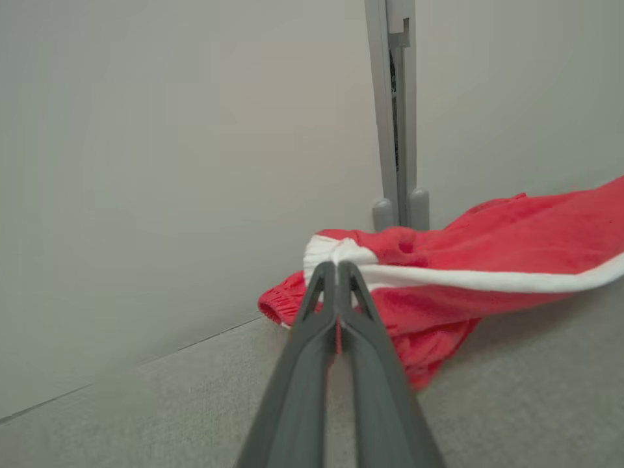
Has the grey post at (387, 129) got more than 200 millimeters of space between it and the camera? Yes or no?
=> yes
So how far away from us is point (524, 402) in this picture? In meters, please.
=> 0.152 meters
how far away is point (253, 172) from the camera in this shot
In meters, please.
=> 0.471 meters
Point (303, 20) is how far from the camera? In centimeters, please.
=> 38.9 centimeters
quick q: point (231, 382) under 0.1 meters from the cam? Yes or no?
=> no
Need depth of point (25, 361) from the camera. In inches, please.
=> 21.0 inches
